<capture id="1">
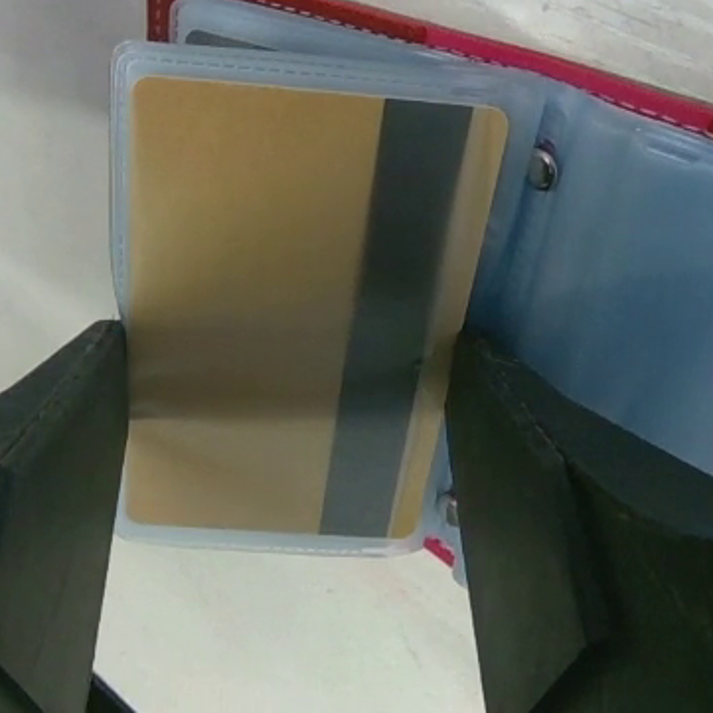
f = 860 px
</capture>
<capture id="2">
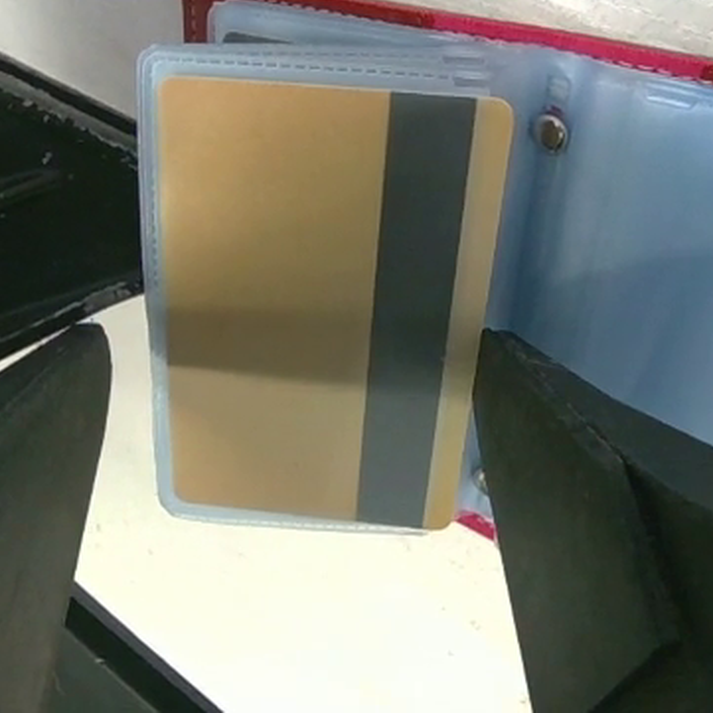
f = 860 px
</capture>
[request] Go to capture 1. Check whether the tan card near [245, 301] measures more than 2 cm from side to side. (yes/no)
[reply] Yes.
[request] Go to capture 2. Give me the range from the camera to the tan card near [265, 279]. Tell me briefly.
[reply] Around 14 cm.
